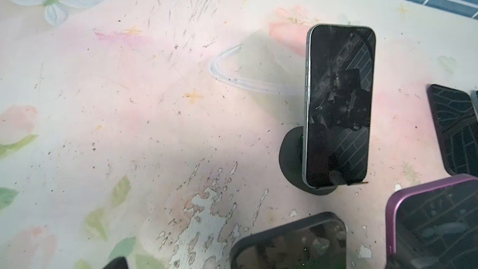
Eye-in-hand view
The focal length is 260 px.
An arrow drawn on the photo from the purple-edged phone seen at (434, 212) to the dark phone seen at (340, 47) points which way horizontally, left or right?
Left
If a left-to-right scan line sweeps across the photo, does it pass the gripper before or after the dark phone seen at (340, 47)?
Before
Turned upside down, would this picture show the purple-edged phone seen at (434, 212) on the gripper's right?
No
